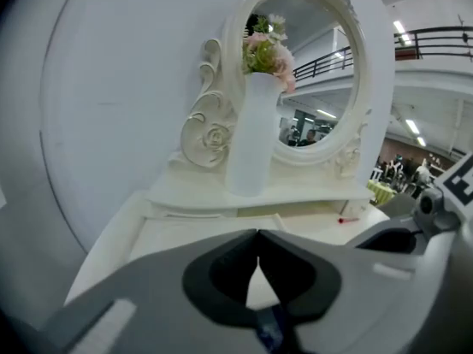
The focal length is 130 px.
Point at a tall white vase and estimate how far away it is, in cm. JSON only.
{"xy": [254, 138], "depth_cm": 24.1}
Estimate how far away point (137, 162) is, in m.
0.296
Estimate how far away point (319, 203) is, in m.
0.466
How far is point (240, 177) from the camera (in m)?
0.257
